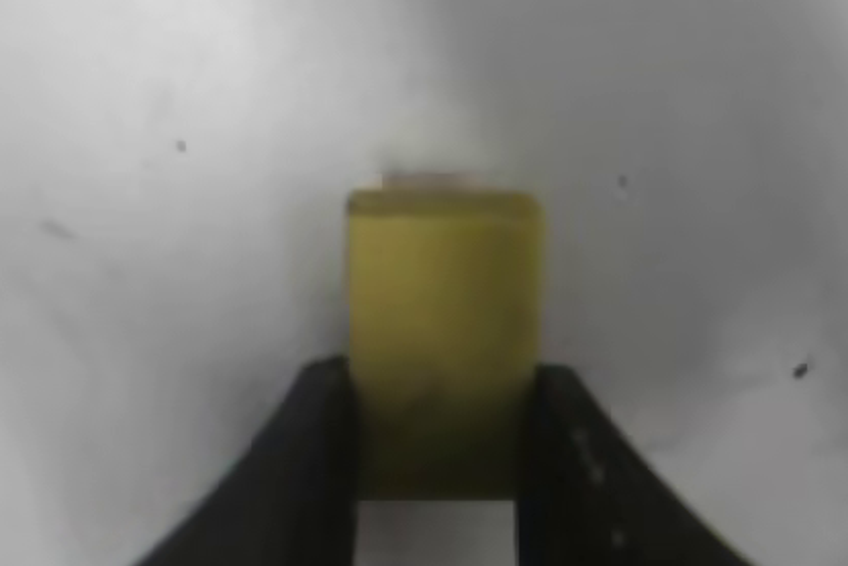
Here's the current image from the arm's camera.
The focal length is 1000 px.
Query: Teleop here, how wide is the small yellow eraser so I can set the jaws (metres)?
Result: 0.022 m
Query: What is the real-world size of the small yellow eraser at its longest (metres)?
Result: 0.038 m
